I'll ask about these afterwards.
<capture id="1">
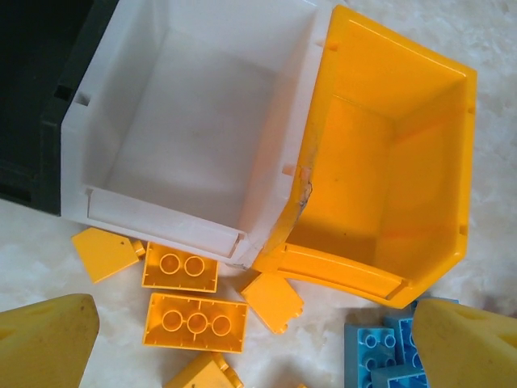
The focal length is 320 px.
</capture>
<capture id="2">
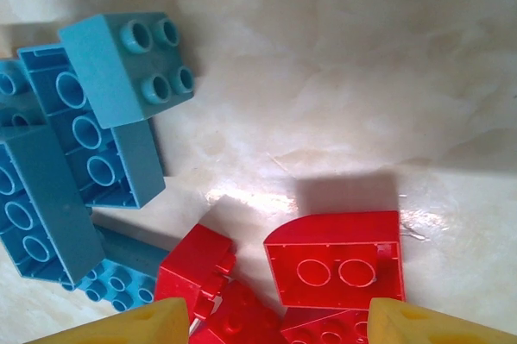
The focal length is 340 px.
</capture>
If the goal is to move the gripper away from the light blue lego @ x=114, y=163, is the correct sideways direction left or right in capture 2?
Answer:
right
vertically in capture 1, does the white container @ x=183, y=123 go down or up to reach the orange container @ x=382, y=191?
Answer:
down
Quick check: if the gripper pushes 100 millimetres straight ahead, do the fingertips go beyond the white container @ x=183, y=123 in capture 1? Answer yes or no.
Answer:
no
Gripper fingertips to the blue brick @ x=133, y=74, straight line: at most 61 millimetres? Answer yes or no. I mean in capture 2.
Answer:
no
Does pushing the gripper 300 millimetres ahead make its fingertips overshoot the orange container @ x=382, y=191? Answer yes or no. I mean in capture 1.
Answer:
yes
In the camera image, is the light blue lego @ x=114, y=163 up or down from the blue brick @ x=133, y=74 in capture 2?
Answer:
down
